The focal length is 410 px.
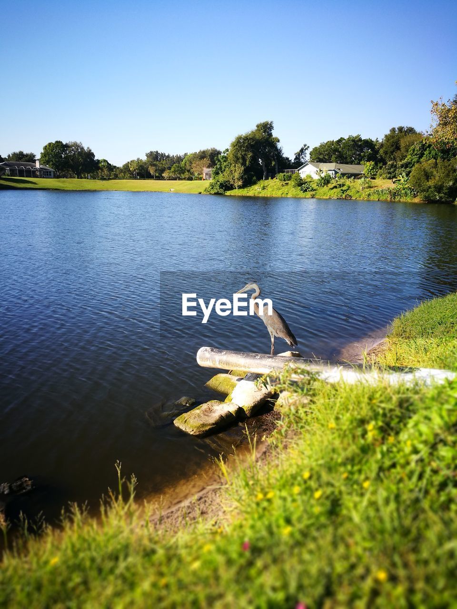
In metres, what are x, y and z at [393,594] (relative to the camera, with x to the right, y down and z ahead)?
(1.26, 2.21, 3.12)

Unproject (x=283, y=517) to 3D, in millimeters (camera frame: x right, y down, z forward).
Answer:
(563, 2201, 4227)

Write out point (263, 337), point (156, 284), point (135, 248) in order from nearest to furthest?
point (263, 337) < point (156, 284) < point (135, 248)

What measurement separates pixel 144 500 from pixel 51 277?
1797cm

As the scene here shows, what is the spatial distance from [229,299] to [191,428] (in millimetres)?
10868

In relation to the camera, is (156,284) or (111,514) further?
(156,284)

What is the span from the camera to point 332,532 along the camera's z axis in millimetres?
3846

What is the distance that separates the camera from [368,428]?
5.01 metres

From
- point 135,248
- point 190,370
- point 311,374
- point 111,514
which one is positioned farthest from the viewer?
point 135,248

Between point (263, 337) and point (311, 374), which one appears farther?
point (263, 337)

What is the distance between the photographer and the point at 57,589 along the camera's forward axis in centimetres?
384

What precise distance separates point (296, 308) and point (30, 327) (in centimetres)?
1133

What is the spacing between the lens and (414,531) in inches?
145

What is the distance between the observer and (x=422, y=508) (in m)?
4.00

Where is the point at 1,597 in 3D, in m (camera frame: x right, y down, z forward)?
(-2.11, 2.73, 3.80)

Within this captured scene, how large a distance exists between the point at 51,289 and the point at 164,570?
62.9 ft

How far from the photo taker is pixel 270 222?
5028 cm

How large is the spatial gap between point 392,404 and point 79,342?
1181cm

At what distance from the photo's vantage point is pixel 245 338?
49.9 feet

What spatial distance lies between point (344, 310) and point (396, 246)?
63.0 feet

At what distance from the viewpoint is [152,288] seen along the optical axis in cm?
2180

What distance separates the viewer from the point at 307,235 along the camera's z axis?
41.3 m

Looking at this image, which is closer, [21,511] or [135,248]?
[21,511]
